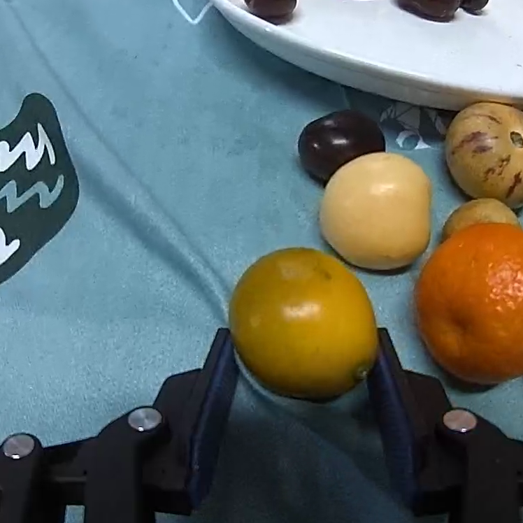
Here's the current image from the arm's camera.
For the orange at 491,301, the stationary target, which direction must the yellow fruit at 303,323 be moved horizontally in the image? right
To land on the white plate at 475,48, should the yellow fruit at 303,323 move up or down on screen? up
Is the yellow fruit at 303,323 narrow enough to fit between fingers with a 2 cm opening? True or false? false
Find the yellow fruit at 303,323 in the image. Is the white plate at 475,48 to the right or left of it? right
hey, quick one: if someone slid the orange at 491,301 over to the white plate at 475,48, would it be getting closer to the camera or farther from it? farther
in the photo, does the white plate at 475,48 have to go down or up to get to the orange at 491,301? down
How does the white plate at 475,48 compare with the yellow fruit at 303,323 in distance from the camera? Answer farther or closer. farther
